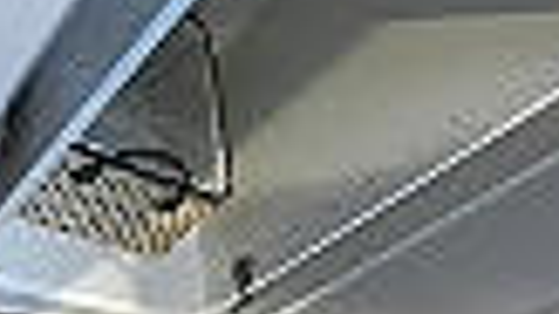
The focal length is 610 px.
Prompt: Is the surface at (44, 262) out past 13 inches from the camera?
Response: Yep

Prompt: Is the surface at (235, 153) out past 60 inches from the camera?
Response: Nope

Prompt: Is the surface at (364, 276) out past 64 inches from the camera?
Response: Nope

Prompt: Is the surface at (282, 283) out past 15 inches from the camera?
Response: Yep

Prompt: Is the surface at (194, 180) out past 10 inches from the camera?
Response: Yep

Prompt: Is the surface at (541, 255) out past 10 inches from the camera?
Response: Yep

